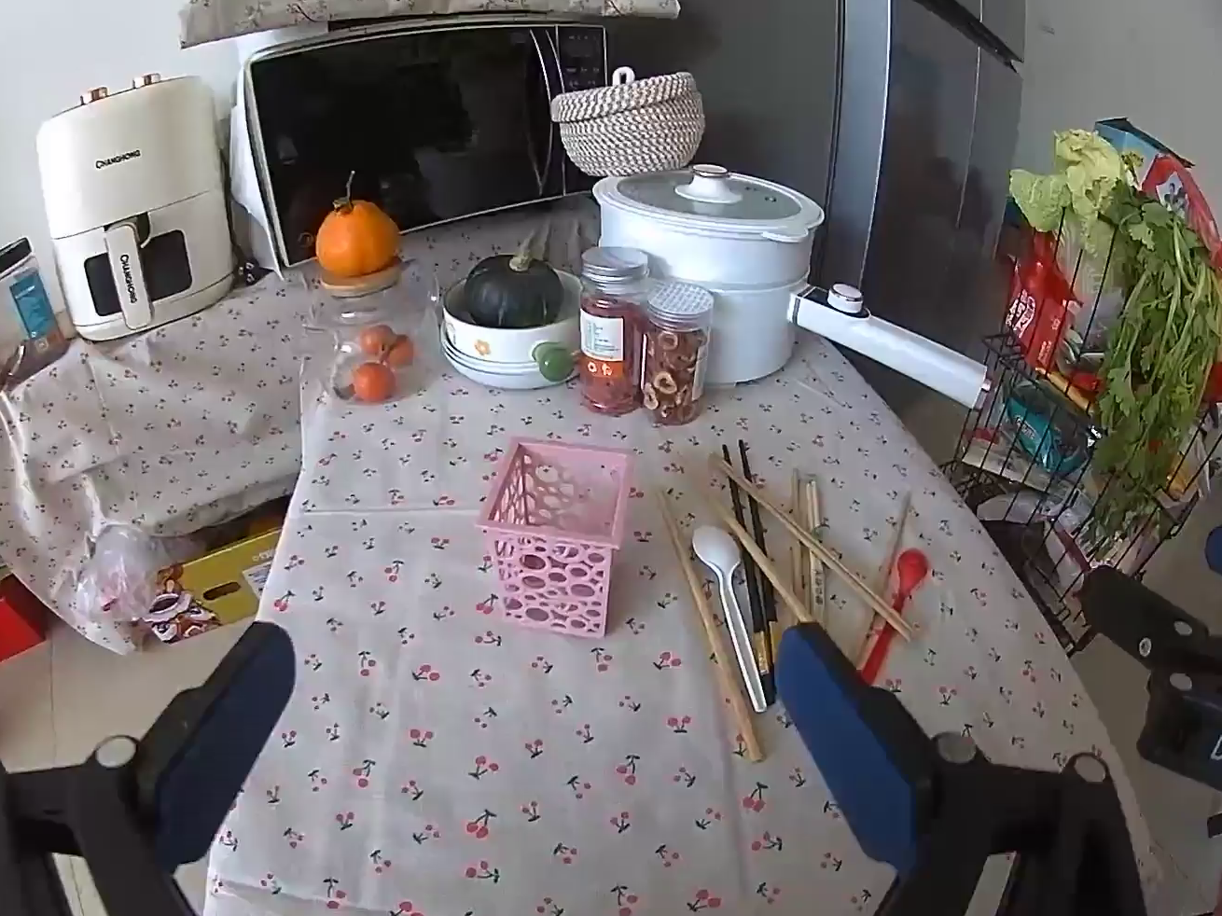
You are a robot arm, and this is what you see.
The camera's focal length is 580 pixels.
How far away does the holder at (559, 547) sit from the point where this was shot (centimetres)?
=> 30.1 centimetres.
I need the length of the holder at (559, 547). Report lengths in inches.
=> 4.6 inches.
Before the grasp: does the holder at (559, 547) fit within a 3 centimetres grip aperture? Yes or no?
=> No.
